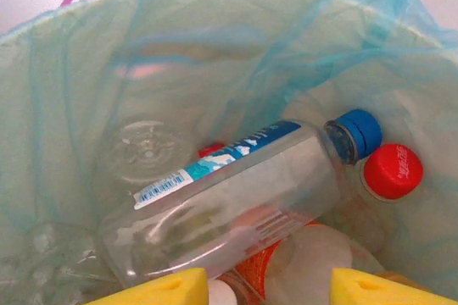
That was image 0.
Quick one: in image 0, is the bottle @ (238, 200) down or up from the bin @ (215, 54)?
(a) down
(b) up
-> a
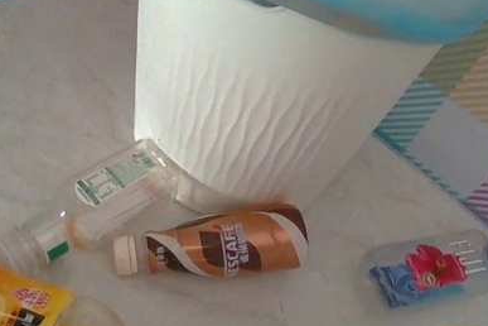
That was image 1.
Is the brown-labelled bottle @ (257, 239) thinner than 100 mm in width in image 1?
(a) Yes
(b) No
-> a
